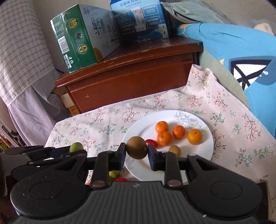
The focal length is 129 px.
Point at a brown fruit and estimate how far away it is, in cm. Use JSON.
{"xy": [137, 147], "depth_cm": 13.3}
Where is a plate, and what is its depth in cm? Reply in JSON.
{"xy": [209, 150], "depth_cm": 22.2}
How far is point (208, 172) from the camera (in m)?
0.060
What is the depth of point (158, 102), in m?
0.405
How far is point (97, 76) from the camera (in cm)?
37.9
